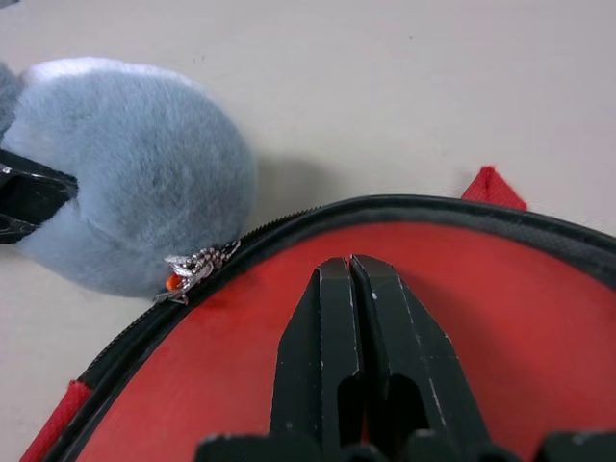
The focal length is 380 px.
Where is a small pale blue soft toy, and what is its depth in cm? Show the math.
Location: (161, 164)
Opposite edges: (127, 64), (127, 295)
Apparent size = 295 - 64 = 231 px
True size ≈ 6.9 cm
Distance from the camera = focal length * true size / apparent size = 380 * 6.9 / 231 = 11.4 cm
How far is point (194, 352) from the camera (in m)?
0.104
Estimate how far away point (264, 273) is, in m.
0.112
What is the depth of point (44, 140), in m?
0.098
